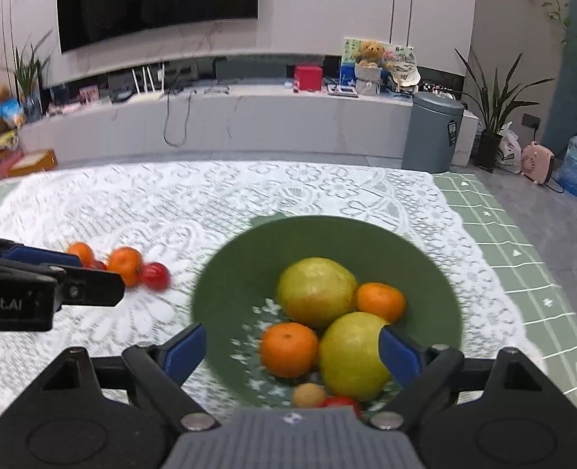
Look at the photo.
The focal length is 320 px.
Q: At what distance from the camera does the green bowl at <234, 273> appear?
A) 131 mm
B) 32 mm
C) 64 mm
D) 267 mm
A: D
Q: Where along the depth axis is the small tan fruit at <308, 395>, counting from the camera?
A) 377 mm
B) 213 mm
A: B
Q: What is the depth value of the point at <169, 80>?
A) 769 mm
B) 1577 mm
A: B
